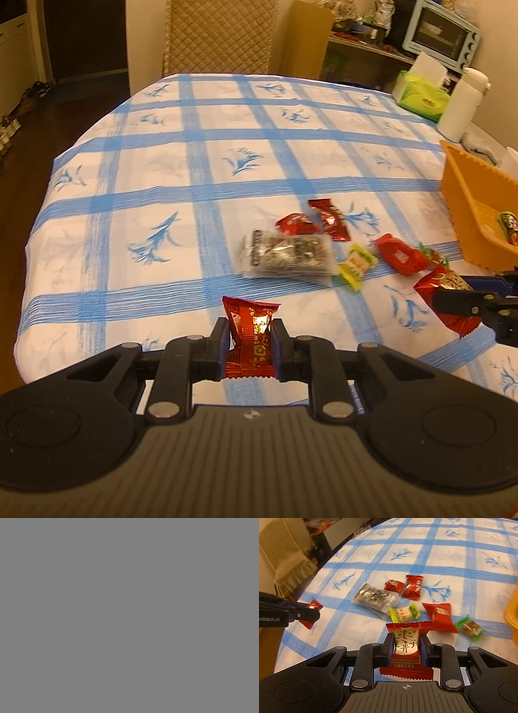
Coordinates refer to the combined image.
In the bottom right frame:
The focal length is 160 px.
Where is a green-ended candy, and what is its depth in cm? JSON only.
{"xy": [470, 628], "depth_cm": 20.8}
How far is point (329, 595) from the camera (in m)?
0.333
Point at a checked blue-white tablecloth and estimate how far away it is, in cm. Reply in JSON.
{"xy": [449, 554], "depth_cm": 35.5}
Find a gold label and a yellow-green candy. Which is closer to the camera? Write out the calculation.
Gold label: at (406, 644), depth ~ 12.9 cm
Yellow-green candy: at (404, 612), depth ~ 25.1 cm
Compare the depths: 12.9 < 25.1
Closer to the camera: gold label
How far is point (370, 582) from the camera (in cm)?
33.6
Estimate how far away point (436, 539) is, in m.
0.410
